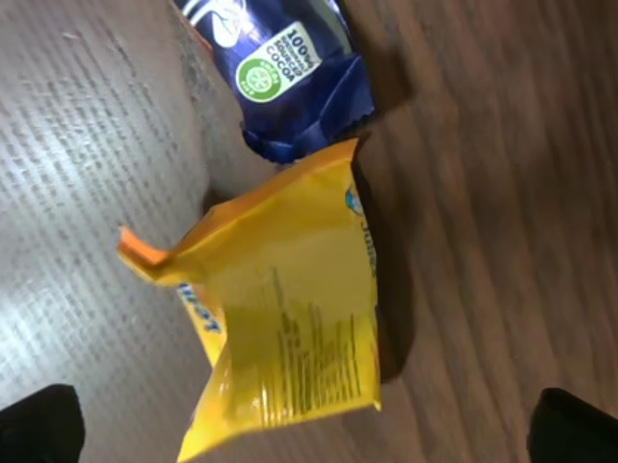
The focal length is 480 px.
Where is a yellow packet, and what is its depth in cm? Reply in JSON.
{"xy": [270, 267], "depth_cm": 11.1}
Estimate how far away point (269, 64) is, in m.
0.101
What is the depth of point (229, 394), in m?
0.118
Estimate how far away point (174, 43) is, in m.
0.124
